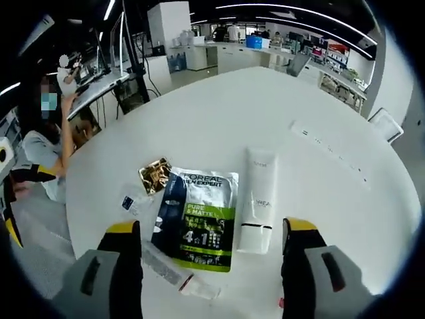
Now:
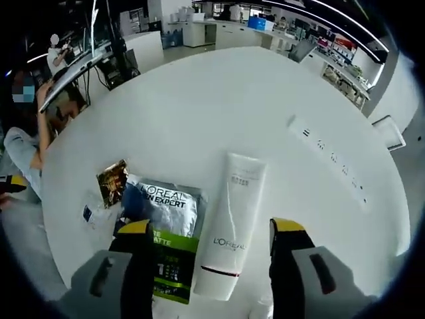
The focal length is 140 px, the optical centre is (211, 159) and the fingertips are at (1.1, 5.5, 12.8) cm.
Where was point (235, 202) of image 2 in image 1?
[259, 178]
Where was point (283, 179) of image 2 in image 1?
[291, 164]
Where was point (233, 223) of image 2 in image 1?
[260, 191]
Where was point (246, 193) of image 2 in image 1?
[266, 172]
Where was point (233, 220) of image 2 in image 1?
[260, 189]
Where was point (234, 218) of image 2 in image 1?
[260, 187]
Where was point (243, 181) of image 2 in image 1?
[262, 164]
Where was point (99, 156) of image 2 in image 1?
[135, 156]
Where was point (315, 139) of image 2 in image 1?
[313, 137]
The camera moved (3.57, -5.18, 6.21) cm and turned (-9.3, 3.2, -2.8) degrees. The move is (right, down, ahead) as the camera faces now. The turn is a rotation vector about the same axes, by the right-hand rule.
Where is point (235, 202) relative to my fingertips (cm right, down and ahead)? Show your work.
Same point in image 1: (259, 178)
Lens distortion: small
With the camera's turn undone = (259, 178) rotated by (9.3, -3.2, 2.8) degrees = (250, 157)
Parallax in y = 157 − 202 = -45 px
Pixels from centre = 157 − 159 = -2 px
Depth = (focal length × move down − pixels from centre × move ahead) ÷ parallax = (140 × (-5.18) − (-2) × 6.21) ÷ (-45) = (-725.2 − (-12.42)) ÷ (-45) = -712.78 ÷ (-45) = 15.8 cm
Right of the camera ≈ 2.9 cm
Down from the camera ≈ 5.1 cm
From the fingertips = (right, down, depth) − fingertips = (2.9, 5.1, 15.8) − (1.1, 5.5, 12.8) = (1.8, -0.4, 3.0) cm
If I closed now, would that point be between the fingertips? no
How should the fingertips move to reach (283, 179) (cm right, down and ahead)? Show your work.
Same point in image 1: (291, 164)
Lens distortion: significant, but it mostly cancels in the depth
With the camera's turn undone = (291, 164) rotated by (9.3, -3.2, 2.8) degrees = (282, 145)
Parallax in y = 145 − 179 = -34 px
Pixels from centre = 145 − 159 = -14 px
Depth = (focal length × move down − pixels from centre × move ahead) ÷ parallax = (140 × (-5.18) − (-14) × 6.21) ÷ (-34) = (-725.2 − (-86.94)) ÷ (-34) = -638.26 ÷ (-34) = 18.8 cm
Right of the camera ≈ 10.9 cm
Down from the camera ≈ 3.0 cm
From the fingertips = (right, down, depth) − fingertips = (10.9, 3.0, 18.8) − (1.1, 5.5, 12.8) = (9.8, -2.5, 6.0) cm
If I closed now, would that point be between the fingertips? no
